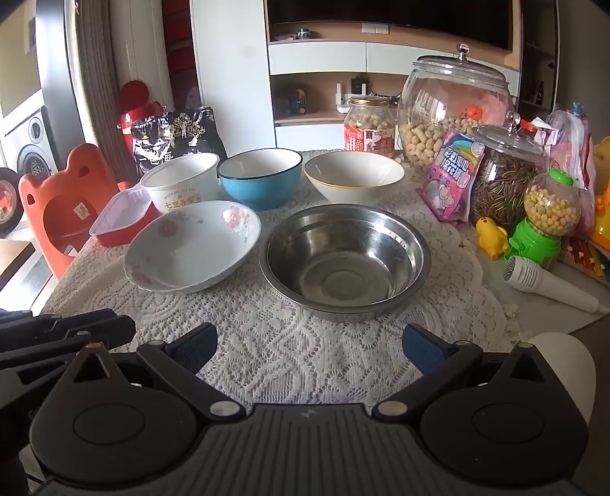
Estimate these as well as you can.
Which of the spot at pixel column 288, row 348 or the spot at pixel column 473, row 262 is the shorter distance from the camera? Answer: spot at pixel column 288, row 348
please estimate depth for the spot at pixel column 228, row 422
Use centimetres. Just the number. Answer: 5.2
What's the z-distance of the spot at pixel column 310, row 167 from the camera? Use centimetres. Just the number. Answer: 43.8
